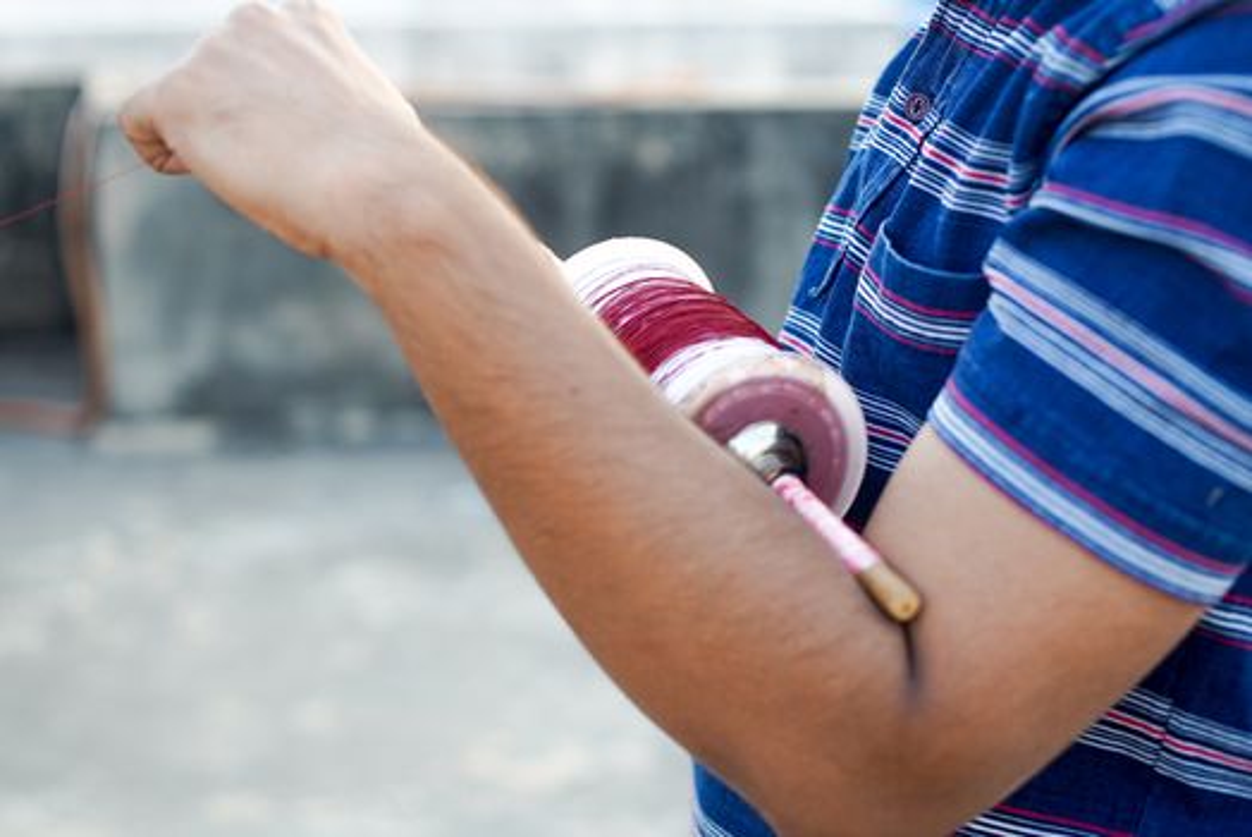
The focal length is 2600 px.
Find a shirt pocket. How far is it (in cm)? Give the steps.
Position in the image: (909, 324)
Edges: (890, 398), (923, 264)
Span in pixels = √((923 - 890)² + (398 - 264)²) = 138 px
Physical span ≈ 6.6 cm
Depth = focal length × physical span / span in pixels = 2600 × 6.6 / 138 = 124.3 cm
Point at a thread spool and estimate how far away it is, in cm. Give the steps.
Position in the image: (741, 393)
Edges: (603, 245), (918, 613)
Span in pixels = √((918 - 603)² + (613 - 245)²) = 484 px
Physical span ≈ 22.8 cm
Depth = focal length × physical span / span in pixels = 2600 × 22.8 / 484 = 122.5 cm
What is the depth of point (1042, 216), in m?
1.098
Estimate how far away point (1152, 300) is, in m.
1.071
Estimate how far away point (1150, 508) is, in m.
1.080
